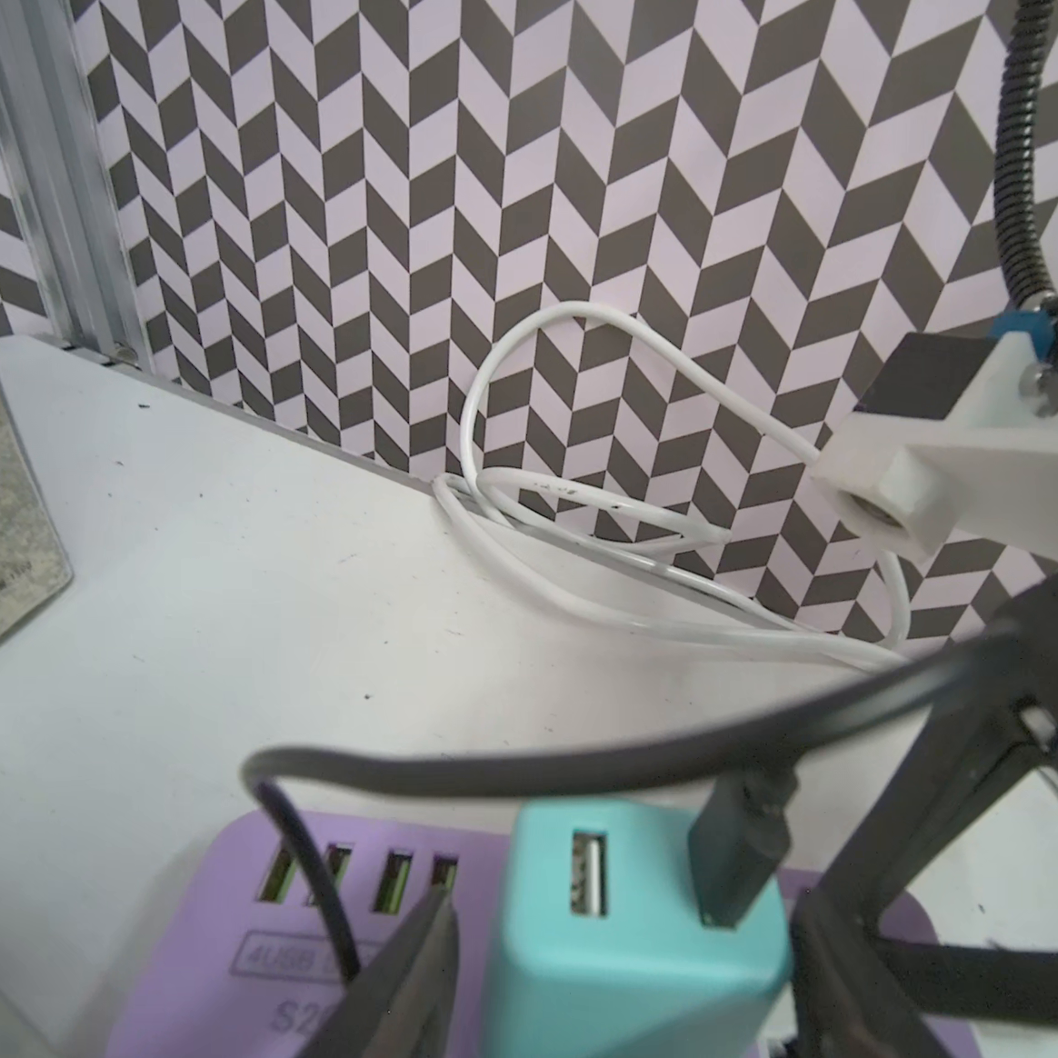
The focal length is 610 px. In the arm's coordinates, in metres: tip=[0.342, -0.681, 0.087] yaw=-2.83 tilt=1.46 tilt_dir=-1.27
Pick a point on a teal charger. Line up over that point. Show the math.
Teal charger: at (633, 942)
Where the gripper would land: (582, 898)
Offset right in the picture ≈ 0.005 m
Offset up in the picture ≈ -0.011 m
Picture right, in the arm's axes = (cos(yaw), sin(yaw)) = (cos(-2.83), sin(-2.83)) = (-0.952, -0.307)
Picture up, in the arm's axes = (-sin(yaw), cos(yaw)) = (0.307, -0.952)
Move = offset right × picture right + offset up × picture up = 0.005 × (-0.952, -0.307) + (-0.011) × (0.307, -0.952) = (-0.008, 0.009) m
New position = tip + move = (0.342, -0.681) + (-0.008, 0.009) = (0.334, -0.672) m
Distance to move = √((-0.008)² + 0.009²) = 0.012 m
Lined up already (within 0.02 m)? 0.012 < 0.02, so yes
